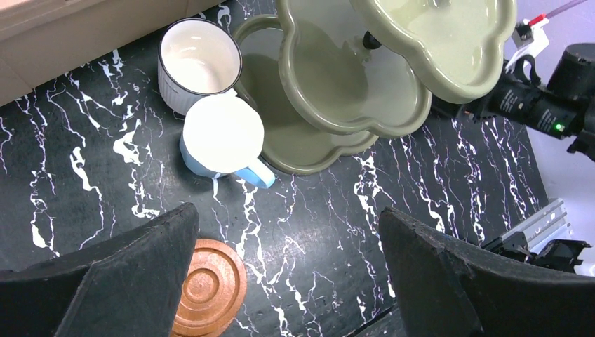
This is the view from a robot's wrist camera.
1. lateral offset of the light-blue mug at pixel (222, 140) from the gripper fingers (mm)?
68mm to the left to line up with the light-blue mug at pixel (222, 140).
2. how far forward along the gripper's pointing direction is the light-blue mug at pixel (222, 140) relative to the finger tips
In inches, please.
5.5in in the pointing direction.
